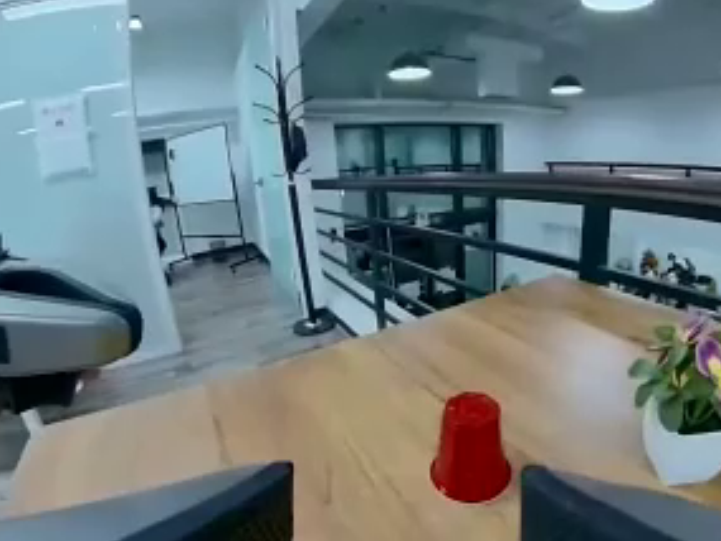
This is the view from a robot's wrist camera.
Looking at the lone red cup, how wide is it? ~5.4 cm.
Camera-to-lone red cup range? ~28.8 cm.
